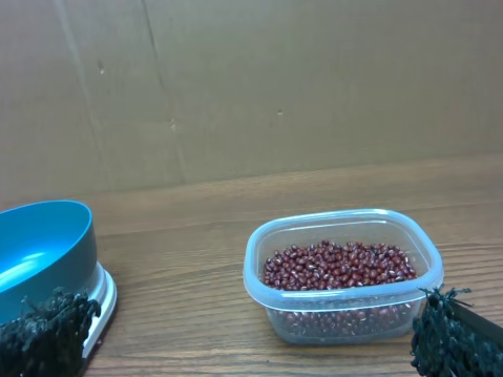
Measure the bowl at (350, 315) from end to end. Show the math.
Physical size ≈ 14.9 cm
Edge pixels: (245, 286), (443, 268)
Size in the image = √((443 − 245)² + (286 − 268)²) = 199 px
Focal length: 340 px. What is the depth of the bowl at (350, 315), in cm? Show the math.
Distance = focal length × physical size / size in the image = 340 × 14.9 / 199 = 25.5 cm
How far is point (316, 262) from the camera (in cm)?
31.4
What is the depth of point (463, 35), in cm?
52.9
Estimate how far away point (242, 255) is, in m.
0.420
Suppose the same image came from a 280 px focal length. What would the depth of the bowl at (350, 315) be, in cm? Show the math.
Distance = focal length × physical size / size in the image = 280 × 14.9 / 199 = 21.0 cm
